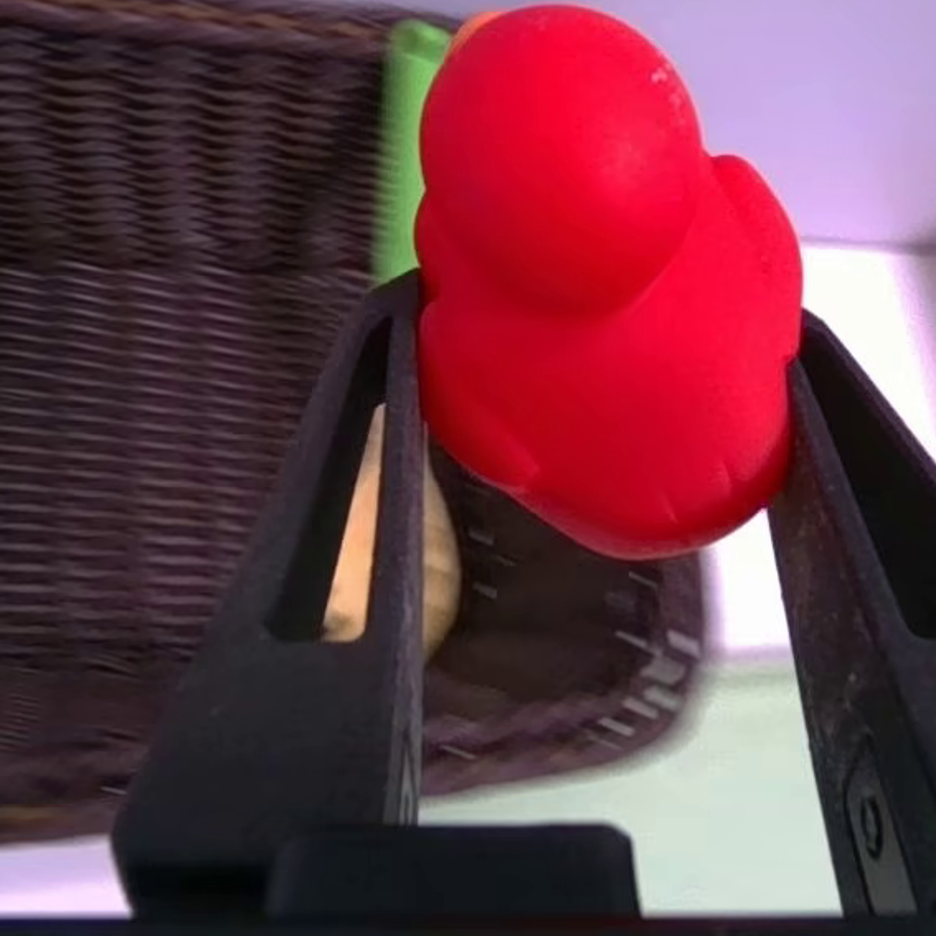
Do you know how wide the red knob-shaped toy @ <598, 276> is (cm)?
3.8

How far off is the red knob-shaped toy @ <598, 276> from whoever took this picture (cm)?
9.5

